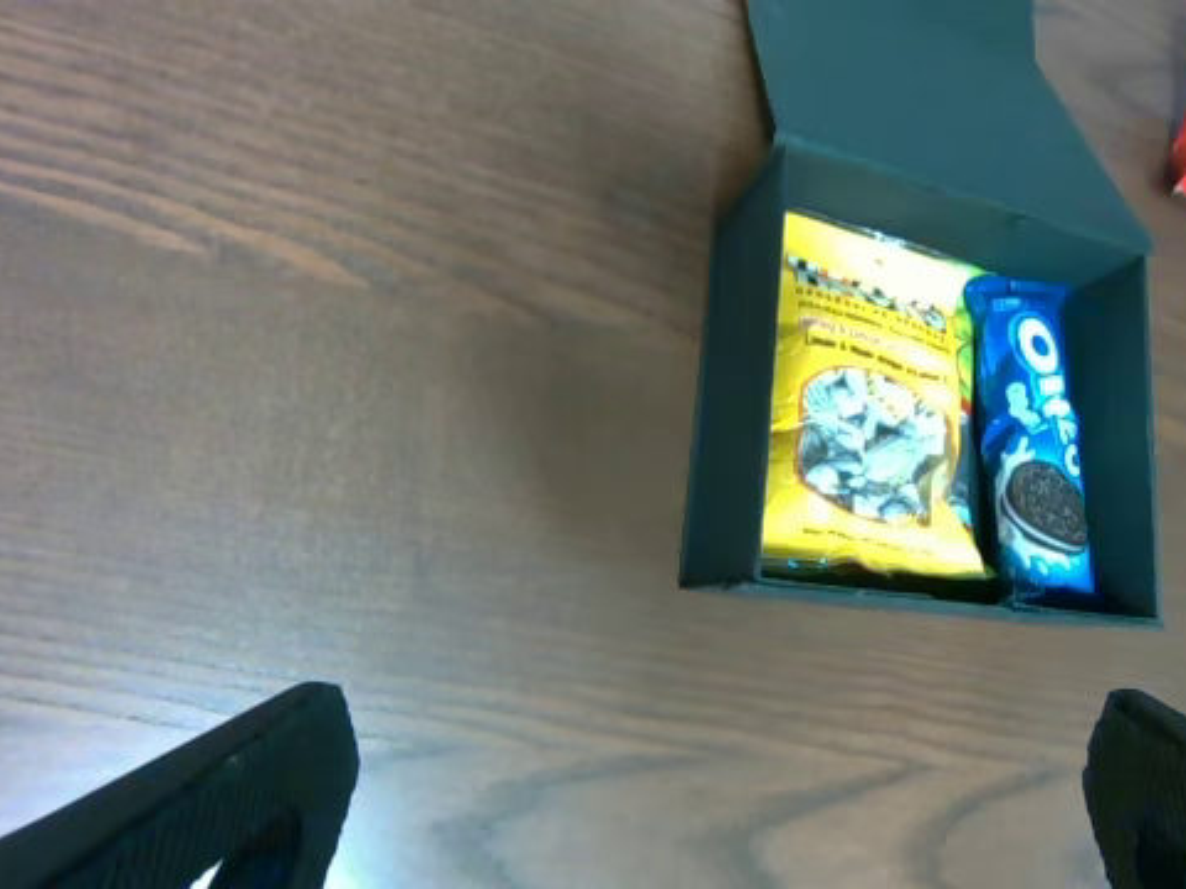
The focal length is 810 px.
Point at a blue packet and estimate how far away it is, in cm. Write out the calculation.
Pixel: (1031, 455)
Edges: (979, 440), (1078, 431)
Size in pixels = √((1078 - 979)² + (440 - 431)²) = 99 px
Physical size ≈ 4.7 cm
Depth = focal length × physical size / size in pixels = 810 × 4.7 / 99 = 38.5 cm
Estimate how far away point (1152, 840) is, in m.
0.082
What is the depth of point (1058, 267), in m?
0.406
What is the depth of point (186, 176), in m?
0.324
